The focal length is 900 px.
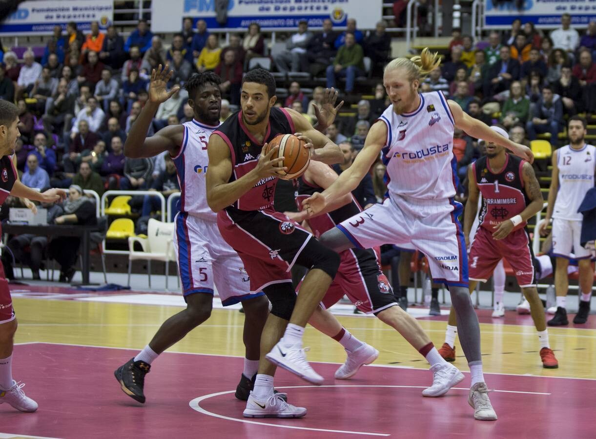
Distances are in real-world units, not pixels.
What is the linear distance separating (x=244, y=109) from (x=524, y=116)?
38.3ft

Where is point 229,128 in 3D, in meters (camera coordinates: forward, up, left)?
(5.21, 0.53, 0.40)

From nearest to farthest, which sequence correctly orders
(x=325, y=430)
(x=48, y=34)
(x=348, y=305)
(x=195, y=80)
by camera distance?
(x=325, y=430) < (x=195, y=80) < (x=348, y=305) < (x=48, y=34)

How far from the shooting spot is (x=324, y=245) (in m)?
5.57

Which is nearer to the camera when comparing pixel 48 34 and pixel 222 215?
pixel 222 215

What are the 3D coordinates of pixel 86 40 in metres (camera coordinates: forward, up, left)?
(22.58, 4.49, 5.30)

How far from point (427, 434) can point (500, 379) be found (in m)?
2.04

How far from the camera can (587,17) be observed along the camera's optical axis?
18547 mm

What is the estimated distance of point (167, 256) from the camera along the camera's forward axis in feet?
44.6

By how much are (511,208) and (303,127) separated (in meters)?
3.49

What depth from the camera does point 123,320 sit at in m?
10.1

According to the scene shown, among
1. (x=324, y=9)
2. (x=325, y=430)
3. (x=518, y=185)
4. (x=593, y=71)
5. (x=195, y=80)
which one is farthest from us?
(x=324, y=9)

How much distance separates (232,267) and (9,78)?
18.1 m

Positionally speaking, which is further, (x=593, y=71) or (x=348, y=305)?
(x=593, y=71)

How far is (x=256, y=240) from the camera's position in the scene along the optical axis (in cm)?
518

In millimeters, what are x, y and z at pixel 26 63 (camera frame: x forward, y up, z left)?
(22812, 3967, 6894)

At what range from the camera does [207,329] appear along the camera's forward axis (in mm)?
9539

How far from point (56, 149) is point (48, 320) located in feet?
36.2

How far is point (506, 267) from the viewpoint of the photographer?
12930mm

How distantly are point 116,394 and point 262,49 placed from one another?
15219mm

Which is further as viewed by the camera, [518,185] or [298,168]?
[518,185]

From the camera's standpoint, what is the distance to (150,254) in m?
13.8

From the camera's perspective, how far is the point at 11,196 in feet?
47.8
